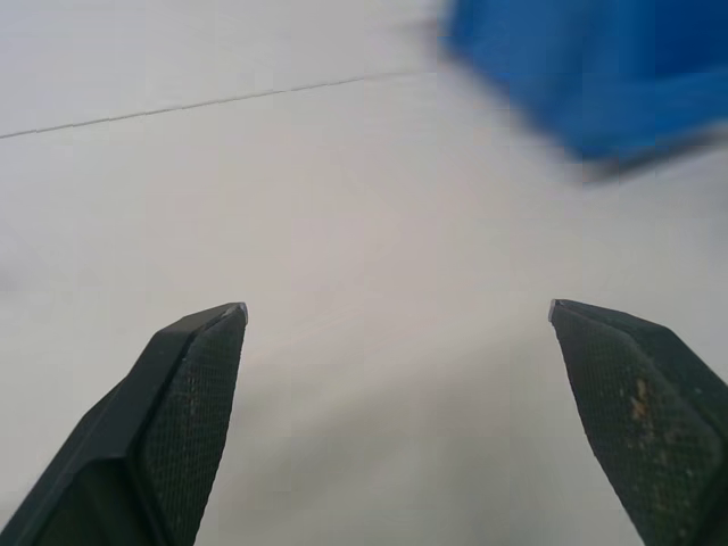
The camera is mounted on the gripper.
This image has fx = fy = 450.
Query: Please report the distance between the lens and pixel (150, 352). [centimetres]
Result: About 7.1 cm from the camera.
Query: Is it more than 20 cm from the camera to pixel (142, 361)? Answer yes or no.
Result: no
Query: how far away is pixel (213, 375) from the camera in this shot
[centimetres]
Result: About 8.2 cm from the camera.
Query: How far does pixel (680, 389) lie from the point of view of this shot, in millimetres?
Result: Roughly 62 mm.
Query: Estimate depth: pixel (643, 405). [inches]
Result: Somewhere near 2.7 in.
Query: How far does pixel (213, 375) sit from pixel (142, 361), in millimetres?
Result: I get 15 mm.
